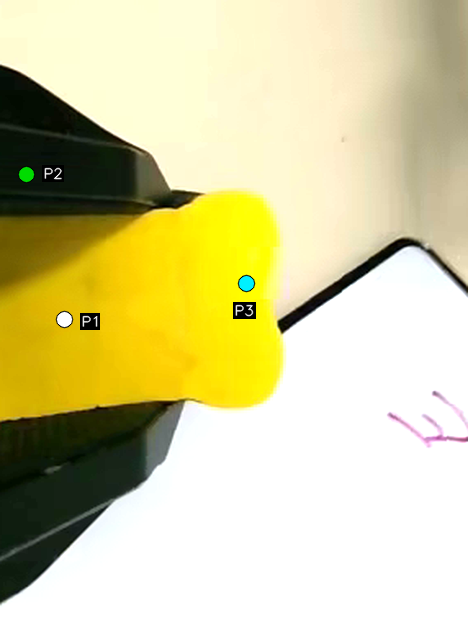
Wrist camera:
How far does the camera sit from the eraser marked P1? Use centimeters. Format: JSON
{"result_cm": 8.2}
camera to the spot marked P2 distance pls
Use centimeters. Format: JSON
{"result_cm": 6.4}
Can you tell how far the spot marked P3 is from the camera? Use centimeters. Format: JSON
{"result_cm": 9.7}
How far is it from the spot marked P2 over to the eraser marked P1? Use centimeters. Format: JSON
{"result_cm": 2.3}
